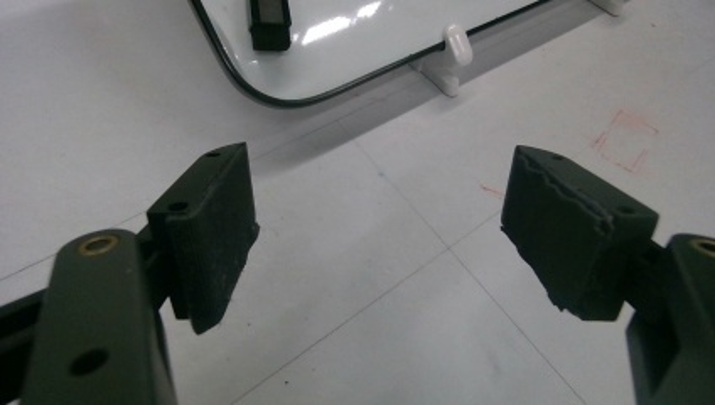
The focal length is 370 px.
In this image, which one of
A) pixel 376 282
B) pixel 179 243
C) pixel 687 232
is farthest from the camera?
pixel 687 232

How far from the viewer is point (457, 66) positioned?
0.198 m

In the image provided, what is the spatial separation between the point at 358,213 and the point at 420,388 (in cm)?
7.8

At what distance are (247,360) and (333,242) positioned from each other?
0.192 feet

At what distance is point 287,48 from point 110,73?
0.126m

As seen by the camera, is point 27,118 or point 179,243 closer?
point 179,243

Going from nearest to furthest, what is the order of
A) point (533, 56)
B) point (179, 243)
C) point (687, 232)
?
1. point (179, 243)
2. point (687, 232)
3. point (533, 56)

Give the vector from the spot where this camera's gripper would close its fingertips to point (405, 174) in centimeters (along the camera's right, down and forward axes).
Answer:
(2.0, -1.0, 8.0)

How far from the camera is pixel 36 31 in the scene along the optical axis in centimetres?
22.5

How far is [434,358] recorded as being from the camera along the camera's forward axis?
142 mm

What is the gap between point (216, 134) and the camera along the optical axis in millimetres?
193

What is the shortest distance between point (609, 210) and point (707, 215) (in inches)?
6.74

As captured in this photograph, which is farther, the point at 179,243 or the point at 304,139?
the point at 304,139

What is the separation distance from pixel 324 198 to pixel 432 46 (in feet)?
0.324

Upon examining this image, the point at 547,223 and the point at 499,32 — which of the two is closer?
the point at 547,223

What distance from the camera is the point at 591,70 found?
24.3 centimetres

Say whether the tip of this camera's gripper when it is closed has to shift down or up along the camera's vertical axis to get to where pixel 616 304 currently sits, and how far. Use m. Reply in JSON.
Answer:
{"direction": "down", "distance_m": 0.027}

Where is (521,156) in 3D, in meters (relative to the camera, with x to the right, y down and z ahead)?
(0.045, -0.013, 0.100)

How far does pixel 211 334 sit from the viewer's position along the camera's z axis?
14.0 cm

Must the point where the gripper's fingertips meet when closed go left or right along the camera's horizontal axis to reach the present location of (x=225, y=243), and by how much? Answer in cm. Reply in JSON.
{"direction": "left", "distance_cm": 3.6}

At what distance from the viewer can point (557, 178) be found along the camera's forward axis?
87 mm

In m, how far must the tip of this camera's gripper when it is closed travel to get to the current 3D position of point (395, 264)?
0.064

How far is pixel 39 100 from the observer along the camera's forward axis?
197mm

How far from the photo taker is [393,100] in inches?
8.46

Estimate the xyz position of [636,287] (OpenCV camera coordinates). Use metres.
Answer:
(0.057, 0.017, 0.074)

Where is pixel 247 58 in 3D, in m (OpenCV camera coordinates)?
(-0.047, -0.061, 0.155)

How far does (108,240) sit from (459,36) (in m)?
0.187
